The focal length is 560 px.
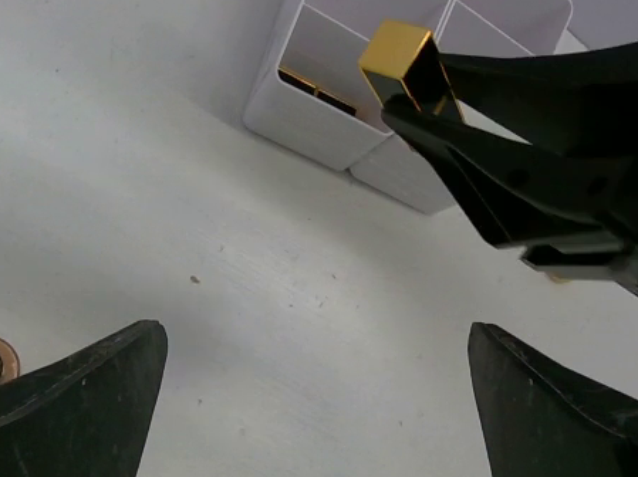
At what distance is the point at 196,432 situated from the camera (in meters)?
0.348

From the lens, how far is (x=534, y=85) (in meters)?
0.204

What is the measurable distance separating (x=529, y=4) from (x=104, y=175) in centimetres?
34.3

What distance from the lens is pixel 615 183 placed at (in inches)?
6.25

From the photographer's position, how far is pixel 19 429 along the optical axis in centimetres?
8.3

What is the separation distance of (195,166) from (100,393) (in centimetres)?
30.4

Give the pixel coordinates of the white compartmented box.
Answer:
[374,10]

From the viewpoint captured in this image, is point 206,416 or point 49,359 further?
point 206,416

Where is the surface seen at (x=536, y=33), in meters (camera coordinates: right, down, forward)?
(0.175, -0.164, 0.450)

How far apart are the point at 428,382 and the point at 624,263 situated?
0.944ft

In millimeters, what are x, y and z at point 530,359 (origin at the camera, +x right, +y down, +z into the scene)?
(42, 24, 108)

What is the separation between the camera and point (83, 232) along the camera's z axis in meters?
0.353

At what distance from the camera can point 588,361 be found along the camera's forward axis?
522mm

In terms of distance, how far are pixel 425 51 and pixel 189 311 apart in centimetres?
23.3

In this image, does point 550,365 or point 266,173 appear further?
point 266,173

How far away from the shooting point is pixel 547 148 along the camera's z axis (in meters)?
0.233

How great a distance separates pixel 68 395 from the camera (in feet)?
0.321

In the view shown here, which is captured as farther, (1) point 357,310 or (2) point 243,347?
(1) point 357,310
